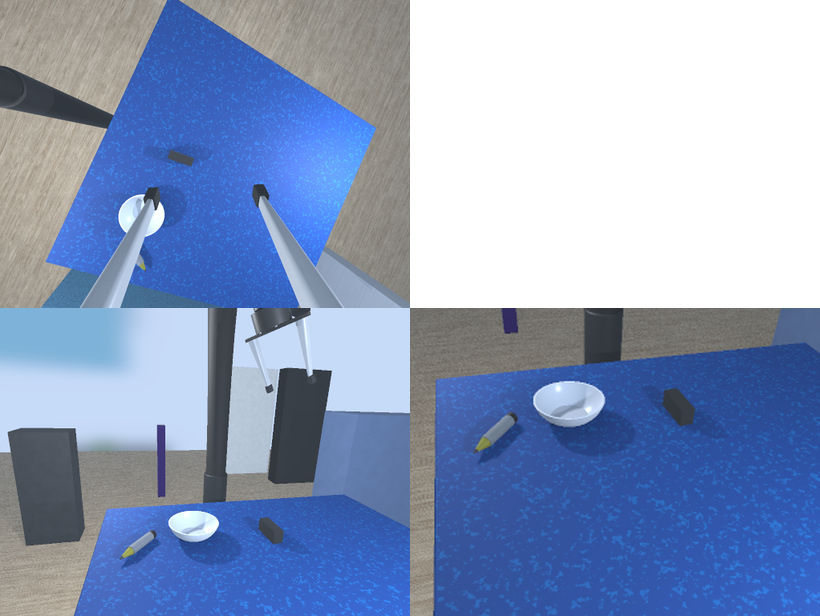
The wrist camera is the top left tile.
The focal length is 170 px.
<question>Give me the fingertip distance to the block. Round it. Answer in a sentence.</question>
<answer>The block lies roughly 30 cm from the fingertips.</answer>
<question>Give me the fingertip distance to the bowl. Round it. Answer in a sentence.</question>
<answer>The bowl lies roughly 38 cm from the fingertips.</answer>
